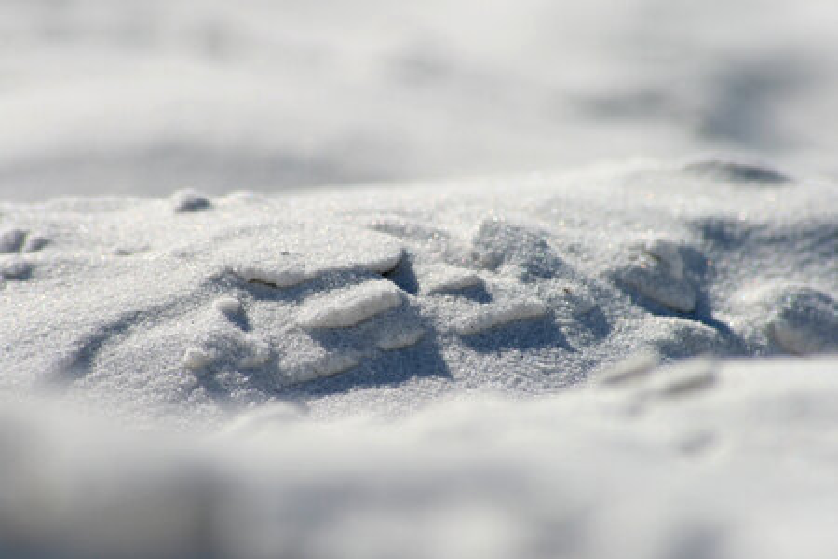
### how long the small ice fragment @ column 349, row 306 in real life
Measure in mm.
32 mm.

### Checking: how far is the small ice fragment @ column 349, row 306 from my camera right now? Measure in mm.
462 mm.

